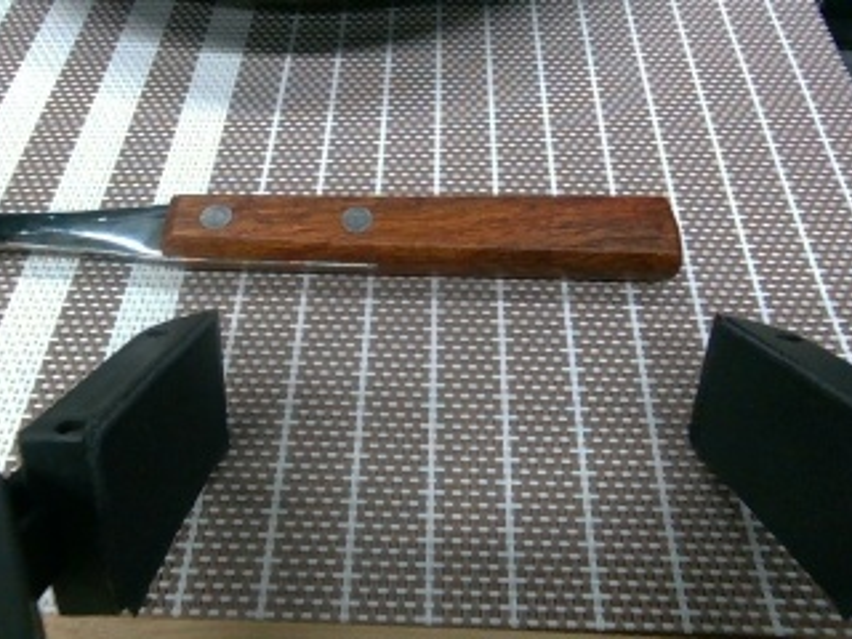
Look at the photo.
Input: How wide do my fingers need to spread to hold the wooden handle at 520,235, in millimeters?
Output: I'd estimate 14 millimeters.
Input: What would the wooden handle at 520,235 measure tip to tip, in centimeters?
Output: Roughly 9.5 centimeters at its longest.
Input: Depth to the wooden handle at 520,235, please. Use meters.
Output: Approximately 0.107 meters.
